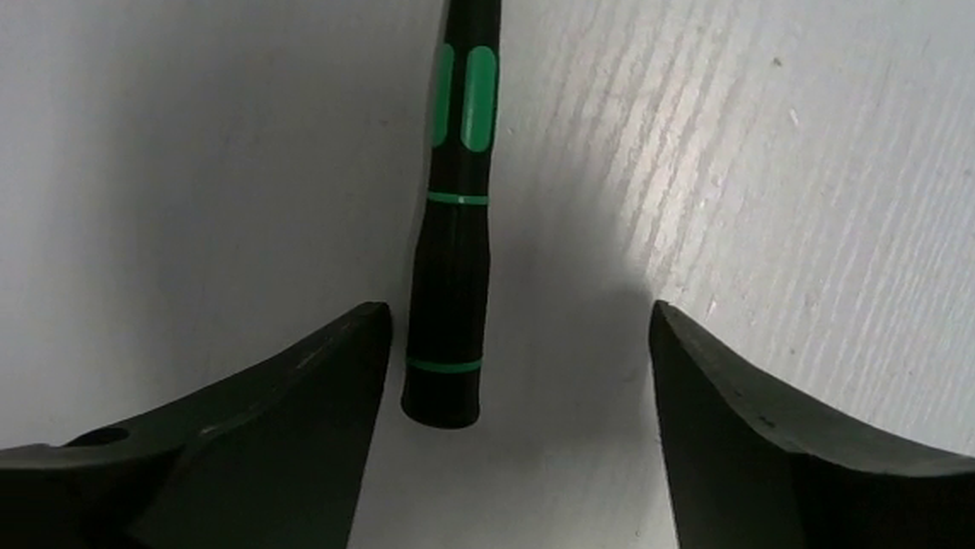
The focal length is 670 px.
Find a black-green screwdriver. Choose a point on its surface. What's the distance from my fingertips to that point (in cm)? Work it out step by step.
Where the fingertips would meet: at (517, 321), depth ≈ 14.9 cm
Black-green screwdriver: at (449, 304), depth ≈ 13.8 cm
Forward = object depth - fingertip depth = 13.8 - 14.9 = -1.1 cm
Right of the fingertips ≈ -1.4 cm
Down from the fingertips ≈ -0.5 cm
Total distance = sqrt(forward^2 + right^2 + down^2) = sqrt((-1.1)^2 + (-1.4)^2 + (-0.5)^2) = 1.8 cm
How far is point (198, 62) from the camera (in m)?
0.14
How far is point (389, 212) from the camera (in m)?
0.15
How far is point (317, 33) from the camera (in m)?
0.14
